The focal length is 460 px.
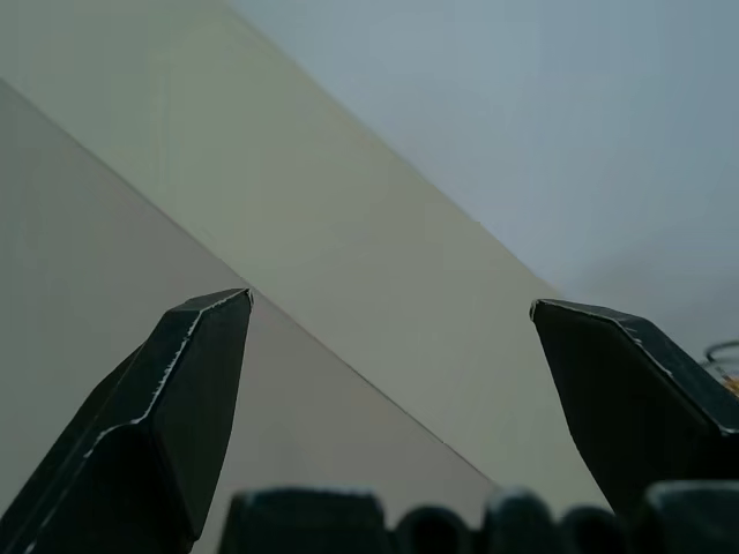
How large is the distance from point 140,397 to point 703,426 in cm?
7.1

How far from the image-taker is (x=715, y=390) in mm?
60

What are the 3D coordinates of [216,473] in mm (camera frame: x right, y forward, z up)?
(-25, 78, -34)

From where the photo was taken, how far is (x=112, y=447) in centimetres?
5.5

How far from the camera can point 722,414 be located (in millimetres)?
57

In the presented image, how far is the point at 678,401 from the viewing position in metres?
0.06

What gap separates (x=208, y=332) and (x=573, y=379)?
0.07 metres

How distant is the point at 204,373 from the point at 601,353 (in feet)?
0.21

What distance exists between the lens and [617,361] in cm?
7.1

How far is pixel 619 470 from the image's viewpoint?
0.234ft

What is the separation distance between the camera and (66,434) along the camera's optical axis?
5.6cm

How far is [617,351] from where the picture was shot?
0.233 feet

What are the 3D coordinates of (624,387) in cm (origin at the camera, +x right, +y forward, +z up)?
(4.0, 6.9, -1.7)

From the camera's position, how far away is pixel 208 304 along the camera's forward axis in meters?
0.08

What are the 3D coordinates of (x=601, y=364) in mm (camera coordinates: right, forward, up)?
(39, 75, -15)
